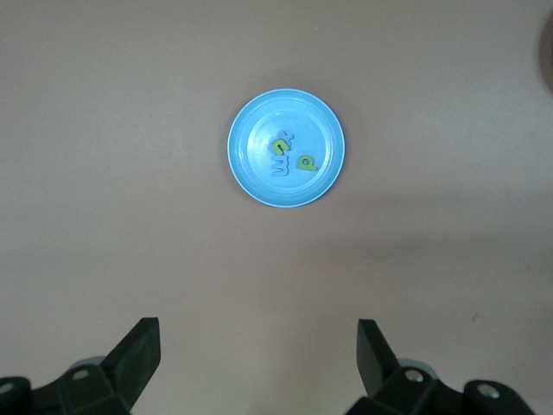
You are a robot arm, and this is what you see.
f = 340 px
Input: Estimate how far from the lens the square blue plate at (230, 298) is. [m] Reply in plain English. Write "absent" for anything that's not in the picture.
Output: absent
Input: I'm wondering how far the blue plate at (259, 169) is from the spot at (541, 347). [m] Reply in plain English. Write "absent" for anything that's not in the picture.
Output: They're about 0.632 meters apart.
Input: Has the spot at (430, 119) got more than 1 meter of space between it and the camera?
Output: No
Input: Can you tell how far the spot at (250, 138) is from the camera, in m? Reply in plain English.
Output: Estimated at 0.583 meters.
